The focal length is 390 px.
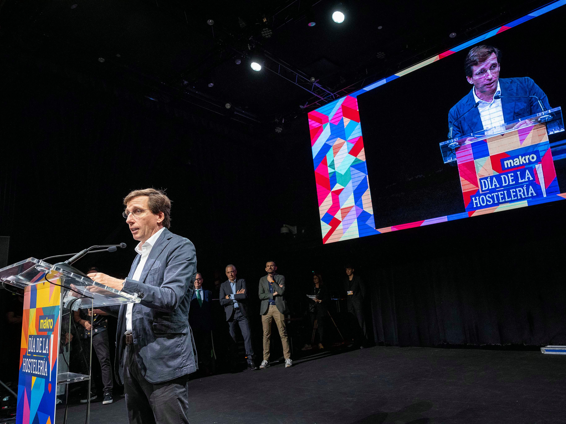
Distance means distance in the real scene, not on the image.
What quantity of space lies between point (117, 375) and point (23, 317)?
1.98ft

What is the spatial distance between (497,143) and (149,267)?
5.13m

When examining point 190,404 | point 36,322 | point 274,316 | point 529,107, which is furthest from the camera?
point 274,316

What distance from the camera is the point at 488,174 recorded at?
537 cm

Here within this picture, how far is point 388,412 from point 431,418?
15.5 inches

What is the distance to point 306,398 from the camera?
4.02 meters

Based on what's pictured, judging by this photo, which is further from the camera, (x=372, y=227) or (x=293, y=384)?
(x=372, y=227)

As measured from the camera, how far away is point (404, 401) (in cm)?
360

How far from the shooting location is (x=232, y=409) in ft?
12.7

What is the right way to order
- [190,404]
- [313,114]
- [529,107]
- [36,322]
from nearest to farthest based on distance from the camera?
1. [36,322]
2. [190,404]
3. [529,107]
4. [313,114]

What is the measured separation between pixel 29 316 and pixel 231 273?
4624mm

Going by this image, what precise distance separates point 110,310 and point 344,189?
18.6 ft

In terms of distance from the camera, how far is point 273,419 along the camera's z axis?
11.2 feet

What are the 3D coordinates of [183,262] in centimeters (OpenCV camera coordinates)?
(-45, 23, 176)

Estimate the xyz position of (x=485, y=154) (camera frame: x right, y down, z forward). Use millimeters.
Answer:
(2826, -800, 5413)

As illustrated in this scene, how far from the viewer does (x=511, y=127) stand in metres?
5.24

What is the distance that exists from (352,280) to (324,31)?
15.1 ft

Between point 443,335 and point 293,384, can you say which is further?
point 443,335

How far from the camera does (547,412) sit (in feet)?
9.71

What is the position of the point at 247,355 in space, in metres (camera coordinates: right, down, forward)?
(-0.58, 2.31, 6.33)

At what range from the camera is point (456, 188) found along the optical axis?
574 cm

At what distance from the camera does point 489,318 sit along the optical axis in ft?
20.4

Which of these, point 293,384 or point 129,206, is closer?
point 129,206
